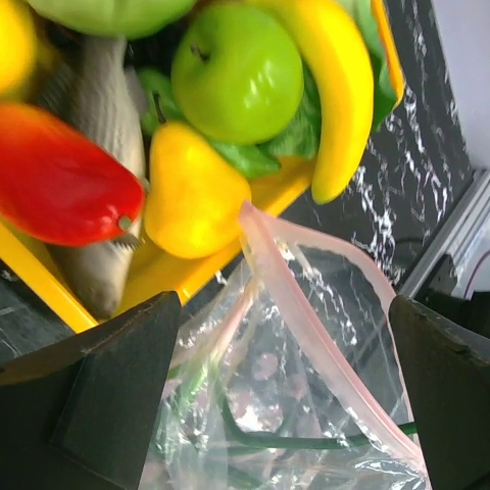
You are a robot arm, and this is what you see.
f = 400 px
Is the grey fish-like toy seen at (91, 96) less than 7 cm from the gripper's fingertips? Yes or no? no
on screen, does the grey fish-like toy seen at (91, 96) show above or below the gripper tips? above
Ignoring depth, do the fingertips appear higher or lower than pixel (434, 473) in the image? higher
